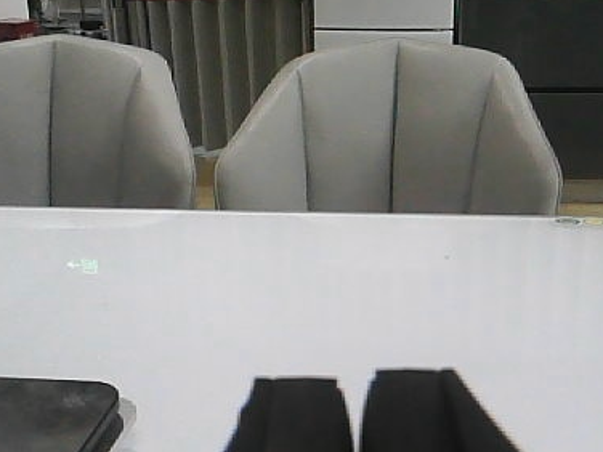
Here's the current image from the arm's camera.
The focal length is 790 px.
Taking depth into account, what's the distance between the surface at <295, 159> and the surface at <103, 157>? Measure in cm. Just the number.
29.4
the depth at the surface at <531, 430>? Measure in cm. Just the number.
48.7
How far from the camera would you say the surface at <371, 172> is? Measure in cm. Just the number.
118.3
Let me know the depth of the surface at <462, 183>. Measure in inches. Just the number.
44.3
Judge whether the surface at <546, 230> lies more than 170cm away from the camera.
no
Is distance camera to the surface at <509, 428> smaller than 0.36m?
no
